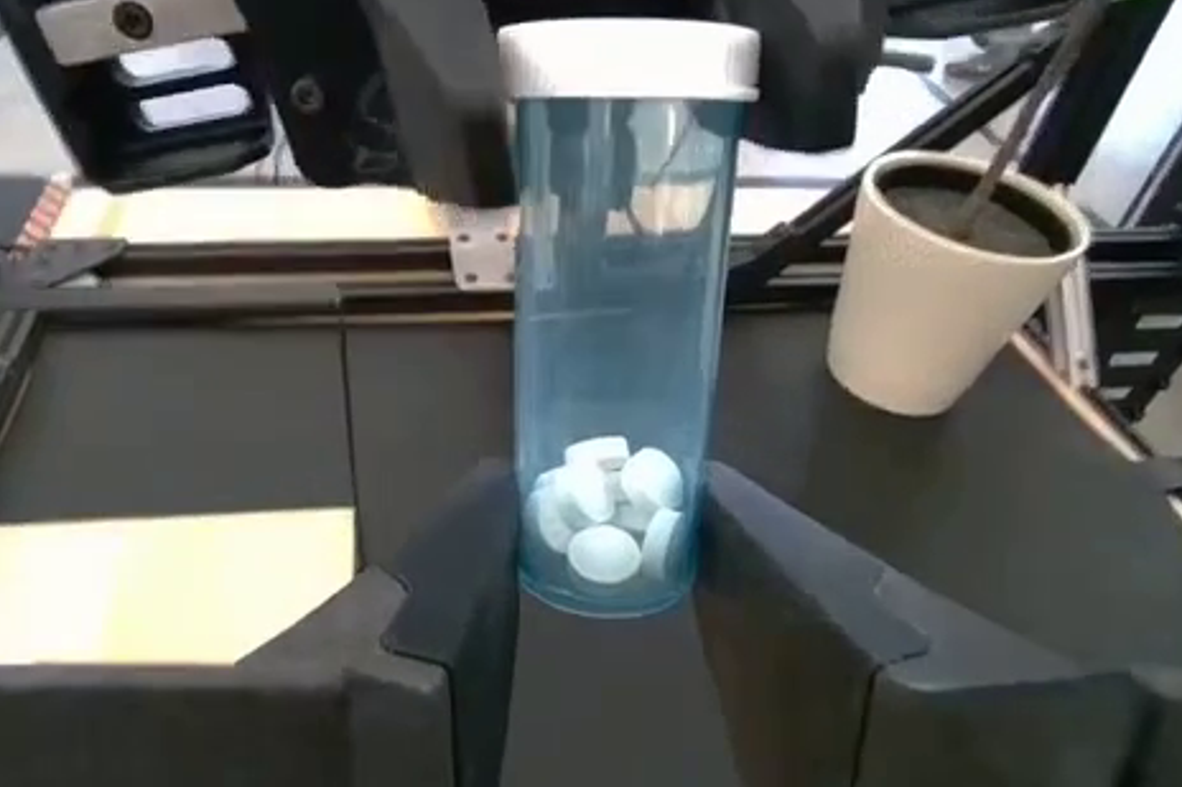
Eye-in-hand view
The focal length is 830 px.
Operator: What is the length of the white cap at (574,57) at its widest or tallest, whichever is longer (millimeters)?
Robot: 26 mm
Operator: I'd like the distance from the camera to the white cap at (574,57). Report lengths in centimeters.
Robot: 8.0 cm
